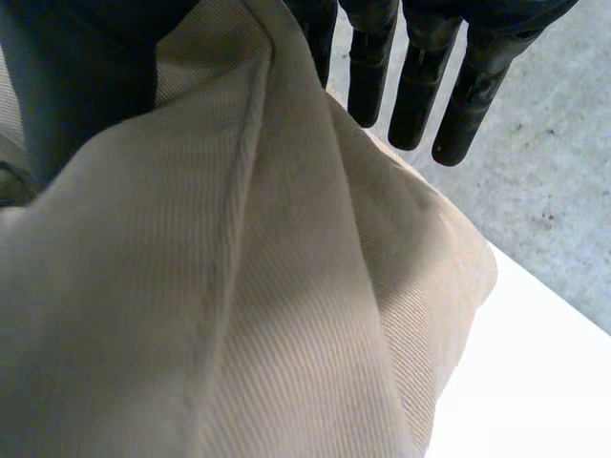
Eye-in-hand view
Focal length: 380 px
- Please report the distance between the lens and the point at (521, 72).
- 524 mm
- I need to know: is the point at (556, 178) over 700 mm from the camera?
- No
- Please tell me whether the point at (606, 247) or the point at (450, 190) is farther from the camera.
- The point at (450, 190)
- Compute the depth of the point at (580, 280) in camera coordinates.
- 506 mm
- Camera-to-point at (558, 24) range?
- 497 mm
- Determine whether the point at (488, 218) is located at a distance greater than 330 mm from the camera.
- Yes
